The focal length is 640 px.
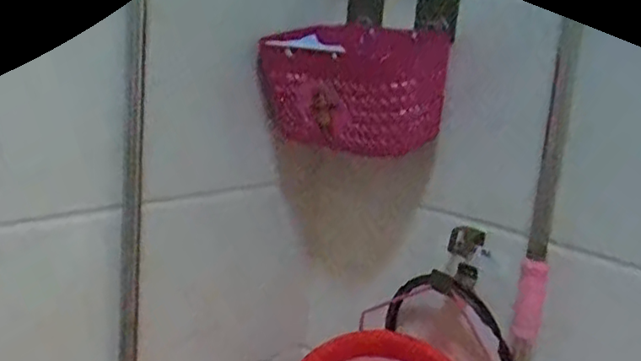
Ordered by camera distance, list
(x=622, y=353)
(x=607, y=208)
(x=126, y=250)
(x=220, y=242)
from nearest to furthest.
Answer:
(x=607, y=208) < (x=126, y=250) < (x=622, y=353) < (x=220, y=242)

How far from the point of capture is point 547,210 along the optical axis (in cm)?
82.3

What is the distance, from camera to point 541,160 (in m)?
0.768

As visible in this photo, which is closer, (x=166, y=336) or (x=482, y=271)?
(x=482, y=271)

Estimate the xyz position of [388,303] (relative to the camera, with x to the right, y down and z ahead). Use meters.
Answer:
(0.105, 0.190, 0.986)

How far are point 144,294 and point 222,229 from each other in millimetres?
208

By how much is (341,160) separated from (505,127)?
228 millimetres

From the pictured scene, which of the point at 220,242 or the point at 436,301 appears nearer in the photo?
the point at 436,301

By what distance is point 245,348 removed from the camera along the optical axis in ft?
3.838

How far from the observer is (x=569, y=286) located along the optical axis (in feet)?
3.025

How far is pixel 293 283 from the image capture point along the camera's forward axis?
1091 mm

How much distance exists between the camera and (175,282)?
117.2 centimetres

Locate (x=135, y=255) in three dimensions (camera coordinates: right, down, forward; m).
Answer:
(-0.233, 0.095, 0.802)

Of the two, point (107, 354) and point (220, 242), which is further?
point (220, 242)

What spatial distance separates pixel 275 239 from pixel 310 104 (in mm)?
292

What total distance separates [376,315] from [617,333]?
0.358 metres

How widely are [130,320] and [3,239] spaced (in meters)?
0.187

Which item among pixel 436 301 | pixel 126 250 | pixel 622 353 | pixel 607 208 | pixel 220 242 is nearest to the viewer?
pixel 607 208

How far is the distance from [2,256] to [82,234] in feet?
0.329

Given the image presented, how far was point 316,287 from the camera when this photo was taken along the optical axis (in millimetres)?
1066

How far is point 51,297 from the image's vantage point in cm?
82.6

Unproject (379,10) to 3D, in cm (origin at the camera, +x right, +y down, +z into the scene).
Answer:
(9.0, -25.7, 96.2)

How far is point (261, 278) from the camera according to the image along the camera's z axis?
111.9 centimetres
